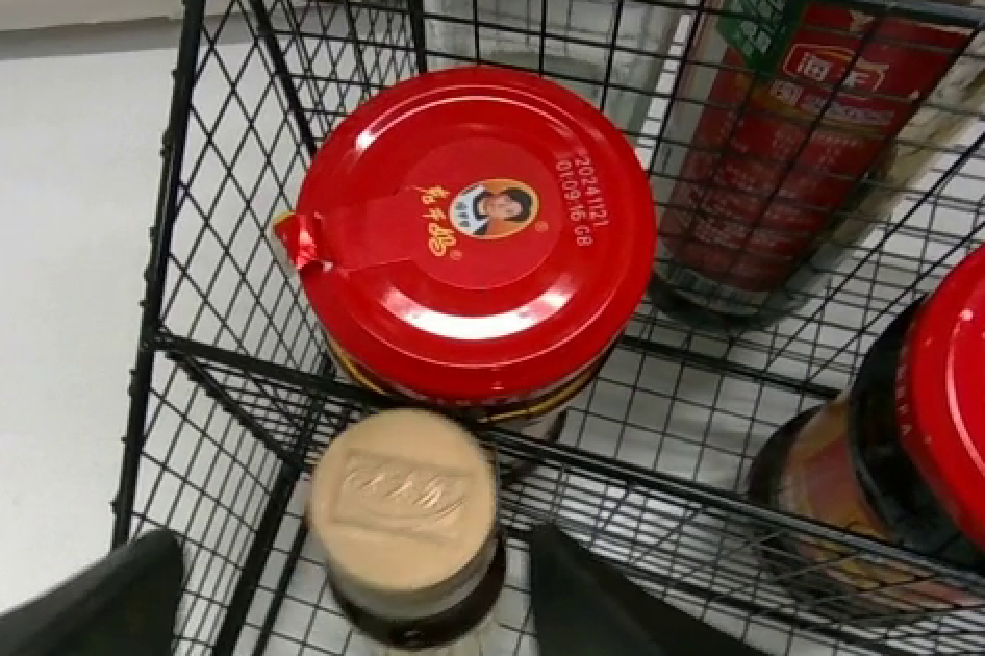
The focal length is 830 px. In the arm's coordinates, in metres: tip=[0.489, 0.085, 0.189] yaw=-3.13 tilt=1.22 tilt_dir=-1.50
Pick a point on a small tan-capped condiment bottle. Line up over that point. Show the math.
Small tan-capped condiment bottle: at (405, 505)
Where the gripper would land: (354, 543)
Gap right in the image ≈ 0.013 m
Gap up in the image ≈ -0.001 m
Image right, in the arm's axes = (cos(yaw), sin(yaw)) = (cos(-3.13), sin(-3.13)) = (-1.000, -0.012)
Image up, in the arm's axes = (-sin(yaw), cos(yaw)) = (0.012, -1.000)
Move = gap right × image right + gap up × image up = 0.013 × (-1.000, -0.012) + (-0.001) × (0.012, -1.000) = (-0.013, 0.001) m
New position = tip + move = (0.489, 0.085) + (-0.013, 0.001) = (0.476, 0.086) m
Distance to move = √((-0.013)² + 0.001²) = 0.013 m
Lined up already (within 0.02 m)? 0.013 < 0.02, so yes
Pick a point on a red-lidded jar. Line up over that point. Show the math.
Red-lidded jar: at (467, 223)
Where the gripper would land: (354, 543)
Gap right in the image ≈ 0.024 m
Gap up in the image ≈ 0.053 m
Image right, in the arm's axes = (cos(yaw), sin(yaw)) = (cos(-3.13), sin(-3.13)) = (-1.000, -0.012)
Image up, in the arm's axes = (-sin(yaw), cos(yaw)) = (0.012, -1.000)
Move = gap right × image right + gap up × image up = 0.024 × (-1.000, -0.012) + 0.053 × (0.012, -1.000) = (-0.023, -0.053) m
New position = tip + move = (0.489, 0.085) + (-0.023, -0.053) = (0.466, 0.032) m
Distance to move = √((-0.023)² + (-0.053)²) = 0.058 m
Lined up already (within 0.02 m)? 0.058 ≥ 0.02, so no
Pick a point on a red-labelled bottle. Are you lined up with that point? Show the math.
Red-labelled bottle: at (786, 119)
Where the gripper would land: (354, 543)
Gap right in the image ≈ 0.086 m
Gap up in the image ≈ 0.079 m
Image right, in the arm's axes = (cos(yaw), sin(yaw)) = (cos(-3.13), sin(-3.13)) = (-1.000, -0.012)
Image up, in the arm's axes = (-sin(yaw), cos(yaw)) = (0.012, -1.000)
Move = gap right × image right + gap up × image up = 0.086 × (-1.000, -0.012) + 0.079 × (0.012, -1.000) = (-0.085, -0.080) m
New position = tip + move = (0.489, 0.085) + (-0.085, -0.080) = (0.404, 0.005) m
Distance to move = √((-0.085)² + (-0.080)²) = 0.117 m
Lined up (within 0.02 m)? 0.117 ≥ 0.02, so no
